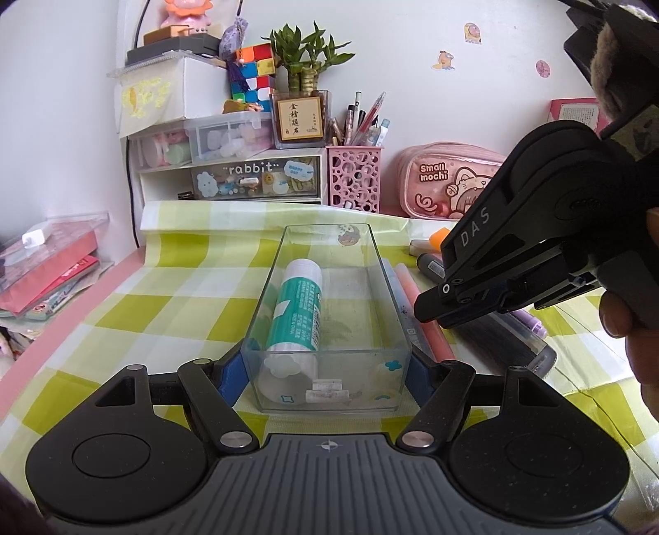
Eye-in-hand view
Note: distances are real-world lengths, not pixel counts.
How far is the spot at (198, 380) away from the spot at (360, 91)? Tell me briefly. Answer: approx 436 mm
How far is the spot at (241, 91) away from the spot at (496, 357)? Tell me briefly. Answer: approx 403 mm
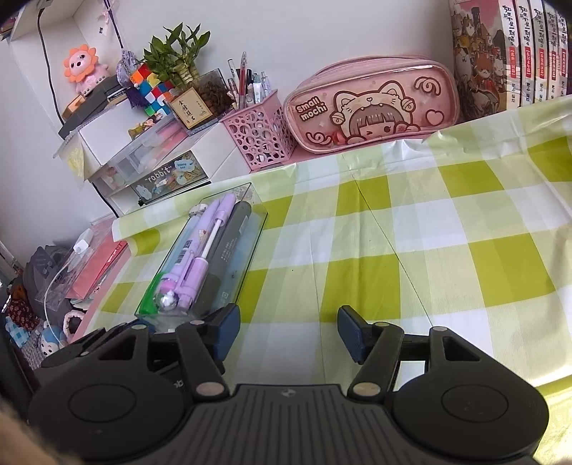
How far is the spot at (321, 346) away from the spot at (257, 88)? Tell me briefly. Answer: approx 314 mm
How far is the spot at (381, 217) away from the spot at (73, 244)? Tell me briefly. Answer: approx 1140 mm
